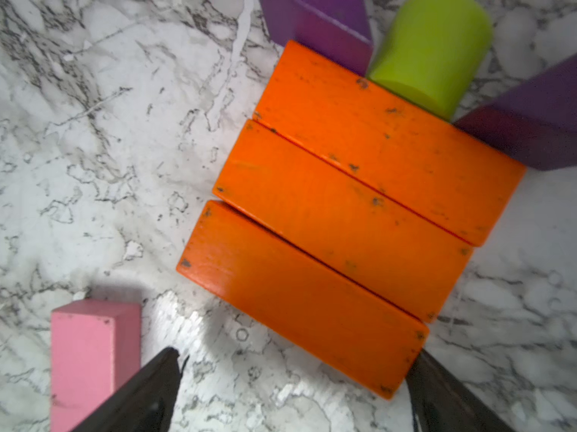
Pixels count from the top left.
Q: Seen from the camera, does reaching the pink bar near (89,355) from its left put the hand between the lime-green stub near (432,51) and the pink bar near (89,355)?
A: No
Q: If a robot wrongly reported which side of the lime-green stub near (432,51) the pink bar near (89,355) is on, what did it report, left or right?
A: Right
